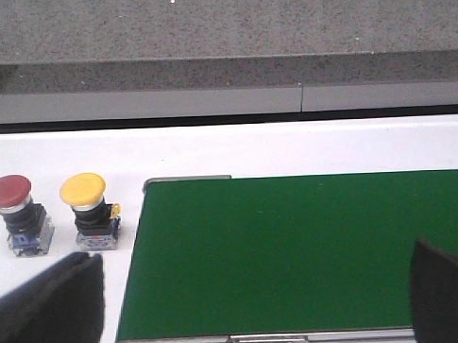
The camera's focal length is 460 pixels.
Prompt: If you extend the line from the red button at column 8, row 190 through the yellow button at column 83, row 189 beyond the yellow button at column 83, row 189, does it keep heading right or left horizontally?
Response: right

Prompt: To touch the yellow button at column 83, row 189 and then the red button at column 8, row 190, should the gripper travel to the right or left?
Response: left

